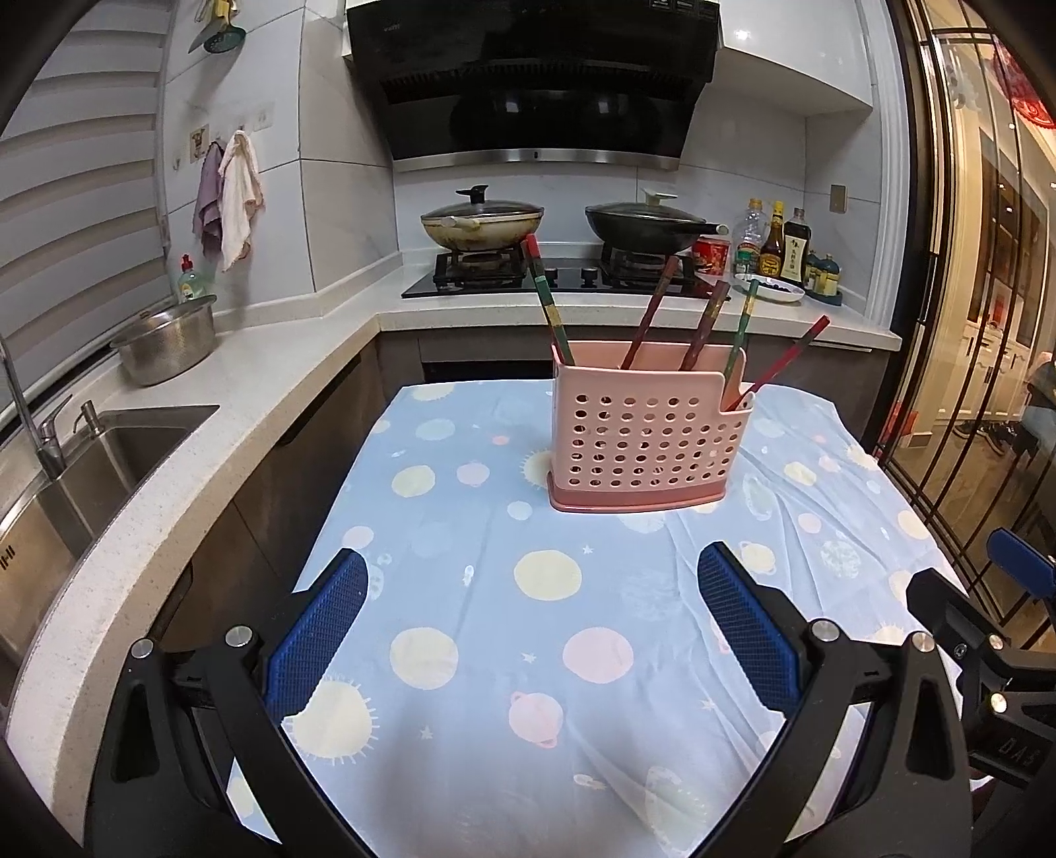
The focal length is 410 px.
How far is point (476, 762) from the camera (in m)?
0.18
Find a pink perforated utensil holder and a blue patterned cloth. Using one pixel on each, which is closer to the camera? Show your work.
Pink perforated utensil holder: at (643, 439), depth ≈ 33.1 cm
Blue patterned cloth: at (533, 686), depth ≈ 23.0 cm
Comparison: 23.0 < 33.1
Closer: blue patterned cloth
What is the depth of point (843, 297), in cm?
94.1
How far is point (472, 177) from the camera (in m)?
1.10
